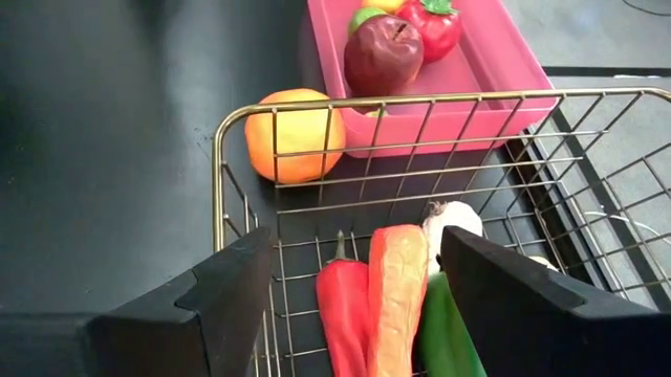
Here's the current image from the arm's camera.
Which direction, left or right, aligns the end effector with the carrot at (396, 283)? right
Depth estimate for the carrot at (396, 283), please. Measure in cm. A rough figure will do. 20 centimeters
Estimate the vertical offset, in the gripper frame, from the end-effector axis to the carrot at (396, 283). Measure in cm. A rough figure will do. 7 centimeters down
